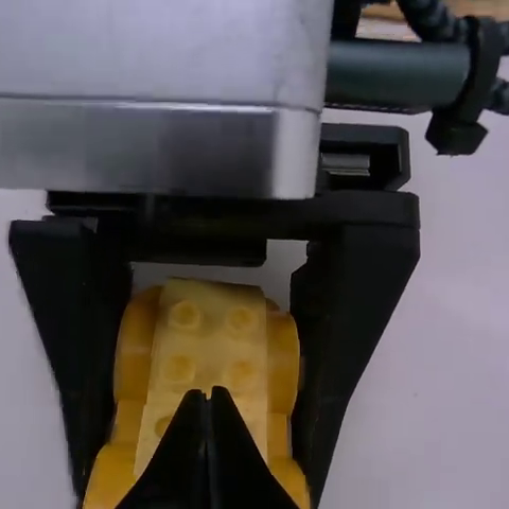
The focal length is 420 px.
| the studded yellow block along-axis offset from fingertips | 2 cm. |
